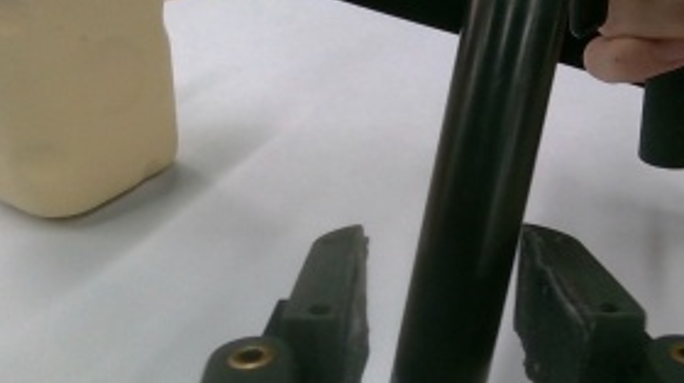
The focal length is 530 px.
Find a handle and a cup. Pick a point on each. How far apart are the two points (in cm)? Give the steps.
Handle: pixel (477, 189), depth ≈ 7.9 cm
Cup: pixel (45, 79), depth ≈ 19.1 cm
Gap in the image plane ≈ 14.7 cm
Depth gap = 19.1 - 7.9 = 11.2 cm
Distance = sqrt(gap in the image plane^2 + depth gap^2) = sqrt(14.7^2 + 11.2^2) = 18.5 cm
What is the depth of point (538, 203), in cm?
31.4
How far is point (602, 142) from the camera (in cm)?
39.5
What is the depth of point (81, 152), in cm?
21.7
